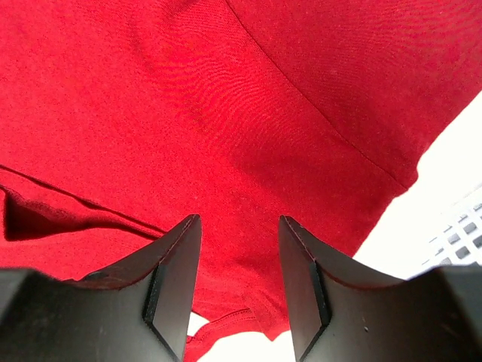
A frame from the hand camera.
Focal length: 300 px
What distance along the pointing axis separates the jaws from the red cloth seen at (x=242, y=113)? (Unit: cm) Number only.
5.8
